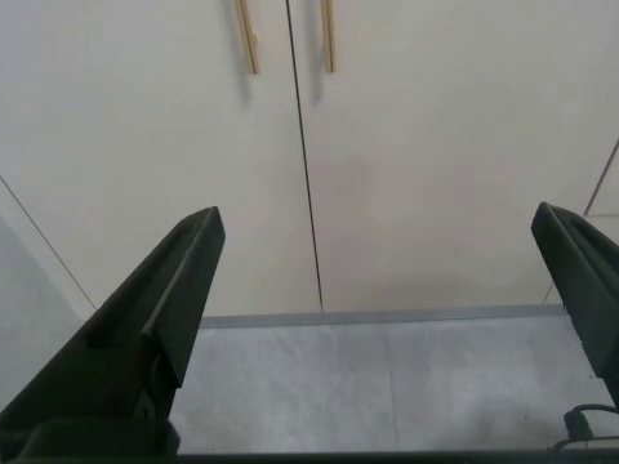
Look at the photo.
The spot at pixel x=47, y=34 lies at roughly 45.5 centimeters from the camera.
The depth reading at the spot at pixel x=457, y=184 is 55.1 centimeters.
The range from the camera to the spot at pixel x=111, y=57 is 46.5 centimeters.
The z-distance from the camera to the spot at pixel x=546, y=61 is 43.1 centimeters.
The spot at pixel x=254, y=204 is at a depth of 59.3 centimeters.
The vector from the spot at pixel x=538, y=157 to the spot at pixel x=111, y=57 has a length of 51.4 centimeters.
